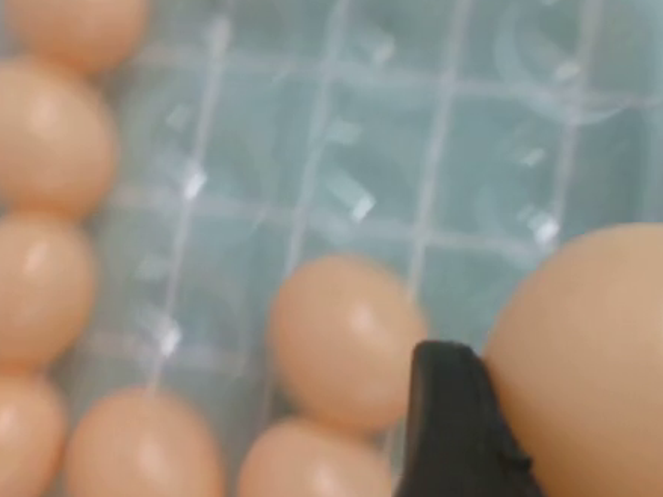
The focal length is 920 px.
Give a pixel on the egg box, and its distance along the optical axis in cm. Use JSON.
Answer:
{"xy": [567, 46], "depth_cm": 28.3}

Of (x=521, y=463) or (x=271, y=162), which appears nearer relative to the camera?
(x=521, y=463)

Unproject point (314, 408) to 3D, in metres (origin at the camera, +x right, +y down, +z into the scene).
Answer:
(-0.004, 0.043, 0.246)

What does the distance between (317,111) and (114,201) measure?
0.249 ft

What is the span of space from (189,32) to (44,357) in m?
0.117

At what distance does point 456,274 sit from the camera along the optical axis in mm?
279

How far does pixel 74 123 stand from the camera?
28.0 centimetres

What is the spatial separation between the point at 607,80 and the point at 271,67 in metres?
0.106

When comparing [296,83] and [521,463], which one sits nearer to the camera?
[521,463]

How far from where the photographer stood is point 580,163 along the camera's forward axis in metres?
0.276

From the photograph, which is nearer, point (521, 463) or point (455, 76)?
point (521, 463)

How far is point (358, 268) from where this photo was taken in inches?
10.33

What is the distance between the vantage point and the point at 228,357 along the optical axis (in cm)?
29.1

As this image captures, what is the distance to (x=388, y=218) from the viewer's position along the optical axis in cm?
28.6

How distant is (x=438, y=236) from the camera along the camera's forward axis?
28.2cm

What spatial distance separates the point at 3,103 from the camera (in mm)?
283

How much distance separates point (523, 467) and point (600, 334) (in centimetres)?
2.8

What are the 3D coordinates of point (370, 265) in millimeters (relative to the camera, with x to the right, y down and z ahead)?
(12, 5, 271)
